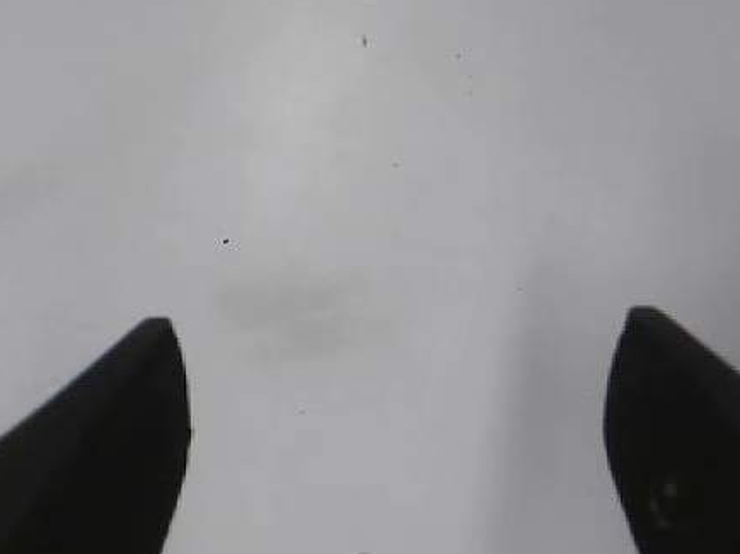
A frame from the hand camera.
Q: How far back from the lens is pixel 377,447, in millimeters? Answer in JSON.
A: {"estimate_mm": 312}
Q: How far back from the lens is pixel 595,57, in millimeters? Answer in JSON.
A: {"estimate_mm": 286}
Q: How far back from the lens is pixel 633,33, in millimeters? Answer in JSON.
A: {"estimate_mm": 283}
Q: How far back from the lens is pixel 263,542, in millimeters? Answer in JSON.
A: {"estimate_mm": 322}
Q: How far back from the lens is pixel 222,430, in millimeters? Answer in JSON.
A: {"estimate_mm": 321}
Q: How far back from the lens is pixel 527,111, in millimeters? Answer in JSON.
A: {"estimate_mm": 292}
